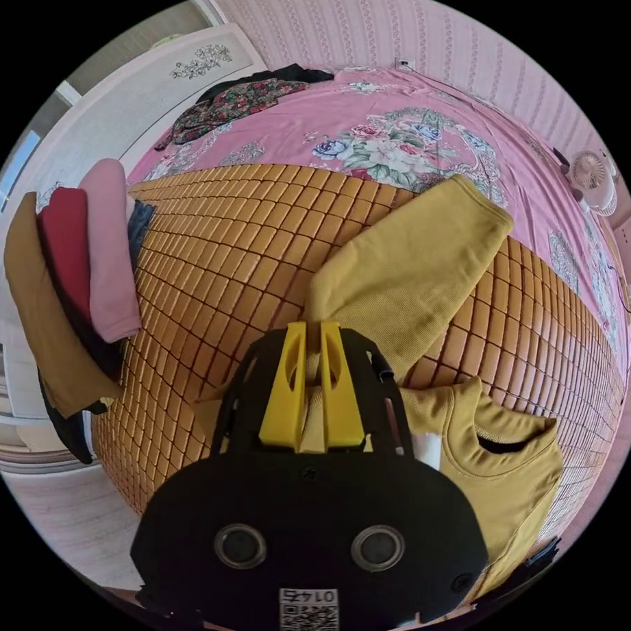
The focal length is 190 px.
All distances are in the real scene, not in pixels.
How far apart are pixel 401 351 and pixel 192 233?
0.196 m

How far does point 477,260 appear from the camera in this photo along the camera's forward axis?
10.2 cm

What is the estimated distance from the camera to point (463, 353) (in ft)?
0.315

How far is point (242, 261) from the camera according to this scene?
0.430ft

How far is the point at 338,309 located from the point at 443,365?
0.241ft

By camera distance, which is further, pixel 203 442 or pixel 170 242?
pixel 170 242

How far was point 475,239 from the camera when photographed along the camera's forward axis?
106mm

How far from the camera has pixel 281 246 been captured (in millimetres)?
129

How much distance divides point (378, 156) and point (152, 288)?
248 mm

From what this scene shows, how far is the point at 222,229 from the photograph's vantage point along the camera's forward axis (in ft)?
0.465

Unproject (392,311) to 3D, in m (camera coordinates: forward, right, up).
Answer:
(0.107, 0.045, 0.003)

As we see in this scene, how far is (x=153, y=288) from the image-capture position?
14.4cm

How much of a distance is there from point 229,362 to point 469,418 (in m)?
0.159

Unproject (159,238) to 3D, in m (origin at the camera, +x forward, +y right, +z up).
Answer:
(0.159, -0.170, 0.086)

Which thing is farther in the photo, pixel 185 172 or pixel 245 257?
pixel 185 172

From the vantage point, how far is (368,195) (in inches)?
5.05

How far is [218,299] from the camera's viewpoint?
0.420 ft

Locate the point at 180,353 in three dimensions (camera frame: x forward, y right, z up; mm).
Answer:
(125, -104, -29)

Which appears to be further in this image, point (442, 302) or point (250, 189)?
point (250, 189)

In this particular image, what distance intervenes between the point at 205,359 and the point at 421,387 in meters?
0.143

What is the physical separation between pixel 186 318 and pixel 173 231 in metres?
0.103
